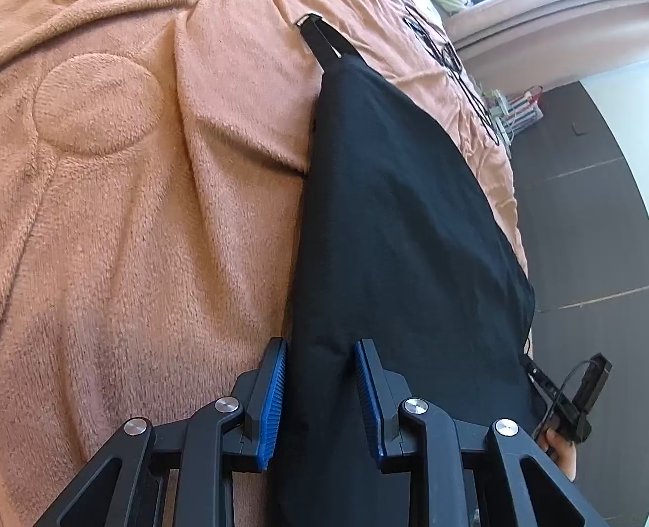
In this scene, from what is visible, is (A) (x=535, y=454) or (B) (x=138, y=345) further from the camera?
(B) (x=138, y=345)

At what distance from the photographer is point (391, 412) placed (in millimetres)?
76

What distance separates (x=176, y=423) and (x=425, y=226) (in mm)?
167

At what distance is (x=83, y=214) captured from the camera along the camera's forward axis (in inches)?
2.89

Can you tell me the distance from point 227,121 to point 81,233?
0.076 metres

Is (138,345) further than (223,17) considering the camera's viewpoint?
No

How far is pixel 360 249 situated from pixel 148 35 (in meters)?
0.148

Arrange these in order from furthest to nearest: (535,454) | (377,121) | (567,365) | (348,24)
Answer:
1. (567,365)
2. (348,24)
3. (377,121)
4. (535,454)

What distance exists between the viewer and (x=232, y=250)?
0.357 feet

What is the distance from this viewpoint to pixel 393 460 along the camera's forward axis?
0.063 m

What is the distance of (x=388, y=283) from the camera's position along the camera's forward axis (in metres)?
0.151

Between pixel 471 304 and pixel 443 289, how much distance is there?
32mm

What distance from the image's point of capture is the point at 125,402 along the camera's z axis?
0.234 feet

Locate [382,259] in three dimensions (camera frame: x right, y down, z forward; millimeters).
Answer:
(29, -2, 151)

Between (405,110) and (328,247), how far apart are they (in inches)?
5.82

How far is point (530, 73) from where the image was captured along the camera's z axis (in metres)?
1.150

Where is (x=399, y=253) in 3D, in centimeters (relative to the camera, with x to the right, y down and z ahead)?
(4.0, -0.5, 16.2)

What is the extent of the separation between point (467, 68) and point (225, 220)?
1.728 meters

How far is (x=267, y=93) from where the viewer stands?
0.469 ft

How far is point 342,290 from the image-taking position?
0.423ft

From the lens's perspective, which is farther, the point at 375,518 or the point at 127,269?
the point at 375,518

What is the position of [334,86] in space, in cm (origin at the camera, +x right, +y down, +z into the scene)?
(0.7, -10.7, 16.6)

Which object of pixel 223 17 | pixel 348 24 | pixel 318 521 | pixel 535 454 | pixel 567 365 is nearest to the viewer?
pixel 535 454
